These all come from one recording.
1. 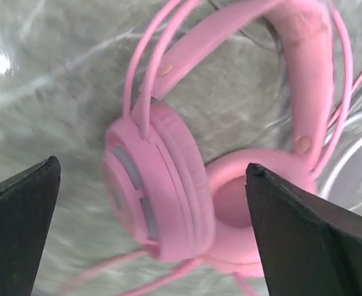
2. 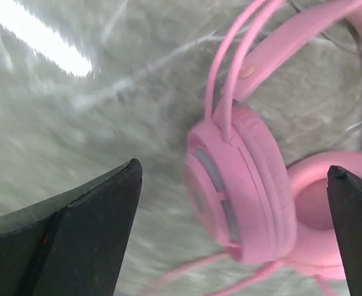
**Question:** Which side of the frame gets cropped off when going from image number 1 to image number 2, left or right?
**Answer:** right

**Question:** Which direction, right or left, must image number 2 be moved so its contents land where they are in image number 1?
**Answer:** left

